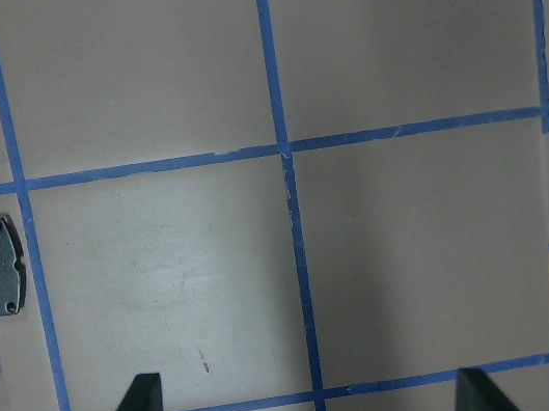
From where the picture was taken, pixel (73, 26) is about 0.417m away.
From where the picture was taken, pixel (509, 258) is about 0.457m away.
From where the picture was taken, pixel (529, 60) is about 0.438m away.
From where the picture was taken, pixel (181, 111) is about 0.429m away.
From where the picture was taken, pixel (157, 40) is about 0.422m away.
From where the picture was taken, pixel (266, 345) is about 0.456m away.
